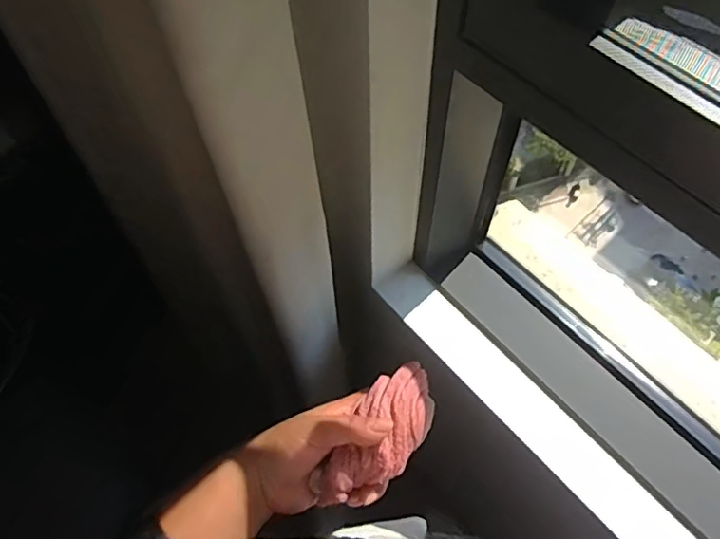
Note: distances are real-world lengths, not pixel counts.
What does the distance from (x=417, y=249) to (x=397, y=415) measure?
16.63 inches

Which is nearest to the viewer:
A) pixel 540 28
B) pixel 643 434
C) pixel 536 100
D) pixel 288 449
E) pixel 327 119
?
pixel 288 449

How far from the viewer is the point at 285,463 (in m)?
0.38

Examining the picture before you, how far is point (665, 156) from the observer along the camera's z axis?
0.80 m

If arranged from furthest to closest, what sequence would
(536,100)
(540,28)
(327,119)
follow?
1. (327,119)
2. (536,100)
3. (540,28)

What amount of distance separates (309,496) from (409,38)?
0.38 meters

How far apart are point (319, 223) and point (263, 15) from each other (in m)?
0.27

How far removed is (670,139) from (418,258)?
38.7 centimetres

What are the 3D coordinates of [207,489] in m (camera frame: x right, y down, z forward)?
(-0.106, 0.153, 0.393)

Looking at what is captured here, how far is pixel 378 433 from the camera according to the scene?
1.248 ft

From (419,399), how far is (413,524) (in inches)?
6.70

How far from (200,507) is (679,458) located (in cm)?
60.1

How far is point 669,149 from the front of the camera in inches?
31.24

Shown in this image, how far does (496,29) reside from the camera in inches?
17.94

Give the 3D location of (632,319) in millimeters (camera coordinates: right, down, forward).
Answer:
(393, 72, 819)

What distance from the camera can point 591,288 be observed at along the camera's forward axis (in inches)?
33.03

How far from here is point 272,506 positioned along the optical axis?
39.3 centimetres

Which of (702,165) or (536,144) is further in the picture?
(536,144)

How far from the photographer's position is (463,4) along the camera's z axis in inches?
17.83

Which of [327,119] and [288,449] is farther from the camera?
[327,119]

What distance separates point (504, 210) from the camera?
917 mm

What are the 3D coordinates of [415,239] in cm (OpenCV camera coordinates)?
(7.7, -4.1, 78.1)

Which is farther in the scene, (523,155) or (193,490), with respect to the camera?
(523,155)
